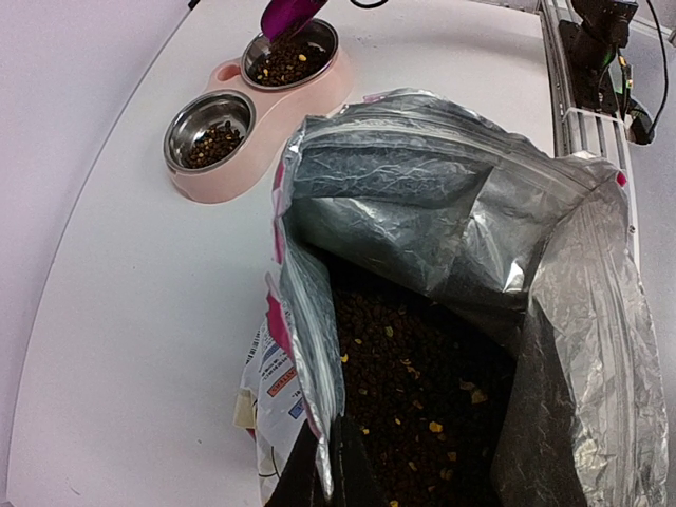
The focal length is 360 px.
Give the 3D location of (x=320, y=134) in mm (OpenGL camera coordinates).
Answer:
(-3, 38, -116)

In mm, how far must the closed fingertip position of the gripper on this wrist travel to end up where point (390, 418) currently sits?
171

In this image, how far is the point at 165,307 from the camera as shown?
1.357ft

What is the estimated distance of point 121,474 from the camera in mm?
351

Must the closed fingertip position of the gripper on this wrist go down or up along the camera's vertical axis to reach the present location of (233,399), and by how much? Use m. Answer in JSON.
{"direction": "down", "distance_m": 0.114}

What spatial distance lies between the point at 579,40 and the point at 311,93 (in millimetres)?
406

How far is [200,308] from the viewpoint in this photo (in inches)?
15.91

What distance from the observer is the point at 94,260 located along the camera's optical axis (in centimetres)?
46.2

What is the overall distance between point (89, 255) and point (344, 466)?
54.7 cm

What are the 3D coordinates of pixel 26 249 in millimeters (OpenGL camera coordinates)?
(-491, -3, -442)

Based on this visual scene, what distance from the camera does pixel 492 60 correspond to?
448 mm

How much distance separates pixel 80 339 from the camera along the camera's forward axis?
425mm

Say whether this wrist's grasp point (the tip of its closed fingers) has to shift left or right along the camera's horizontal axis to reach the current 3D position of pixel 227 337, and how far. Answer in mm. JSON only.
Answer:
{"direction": "left", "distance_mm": 114}

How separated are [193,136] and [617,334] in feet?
1.66

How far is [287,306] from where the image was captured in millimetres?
84

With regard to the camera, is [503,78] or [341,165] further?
[503,78]

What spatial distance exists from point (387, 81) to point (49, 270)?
0.63 meters

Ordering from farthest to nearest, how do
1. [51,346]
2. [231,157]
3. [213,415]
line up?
[51,346] > [231,157] > [213,415]

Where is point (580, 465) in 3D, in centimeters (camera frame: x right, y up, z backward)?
(9.8, -8.5, -9.8)

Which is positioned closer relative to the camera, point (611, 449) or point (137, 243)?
point (611, 449)

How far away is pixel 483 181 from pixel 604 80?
1.526 ft

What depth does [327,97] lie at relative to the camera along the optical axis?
0.45 meters

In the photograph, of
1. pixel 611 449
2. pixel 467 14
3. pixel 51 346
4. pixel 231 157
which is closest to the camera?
pixel 611 449

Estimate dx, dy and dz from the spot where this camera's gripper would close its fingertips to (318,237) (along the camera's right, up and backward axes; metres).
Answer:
(-0.005, 0.058, -0.089)

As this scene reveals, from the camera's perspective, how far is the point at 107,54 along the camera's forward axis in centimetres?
50.5

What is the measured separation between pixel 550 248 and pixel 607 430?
3.50 inches

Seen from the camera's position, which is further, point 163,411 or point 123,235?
point 123,235
